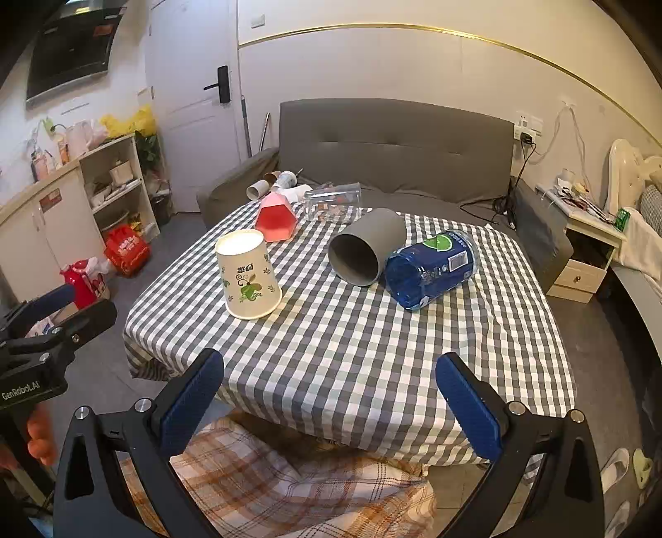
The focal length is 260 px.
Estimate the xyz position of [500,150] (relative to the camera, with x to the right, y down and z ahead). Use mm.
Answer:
(763, -575, 860)

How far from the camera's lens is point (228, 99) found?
1160mm

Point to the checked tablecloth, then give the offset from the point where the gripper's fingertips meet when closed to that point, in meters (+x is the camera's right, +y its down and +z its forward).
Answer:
(372, 331), offset (0.042, 0.018, 0.129)

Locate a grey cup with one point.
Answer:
(365, 252)

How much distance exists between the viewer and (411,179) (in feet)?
3.494

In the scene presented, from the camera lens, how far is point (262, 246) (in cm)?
25.1

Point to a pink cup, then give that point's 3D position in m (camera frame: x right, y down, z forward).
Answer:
[275, 217], at (-0.086, -0.095, 0.382)

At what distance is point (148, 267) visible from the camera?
1274 millimetres

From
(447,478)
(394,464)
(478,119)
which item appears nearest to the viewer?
(394,464)

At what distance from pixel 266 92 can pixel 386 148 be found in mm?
749

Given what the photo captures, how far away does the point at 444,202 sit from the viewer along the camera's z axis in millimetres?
1029

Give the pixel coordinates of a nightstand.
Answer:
(587, 248)

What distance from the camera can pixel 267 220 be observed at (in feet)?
1.253

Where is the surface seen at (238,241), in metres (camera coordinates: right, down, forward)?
(-0.095, -0.038, 0.248)

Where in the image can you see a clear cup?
(332, 198)

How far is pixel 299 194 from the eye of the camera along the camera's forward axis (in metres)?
1.009

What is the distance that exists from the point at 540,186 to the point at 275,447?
1.515 m

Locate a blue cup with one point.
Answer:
(430, 269)

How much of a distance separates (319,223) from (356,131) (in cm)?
84.2

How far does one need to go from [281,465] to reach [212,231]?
16.24 inches

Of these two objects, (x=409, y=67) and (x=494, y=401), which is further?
(x=409, y=67)

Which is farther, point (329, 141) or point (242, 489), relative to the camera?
point (329, 141)

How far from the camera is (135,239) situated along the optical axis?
121.0cm
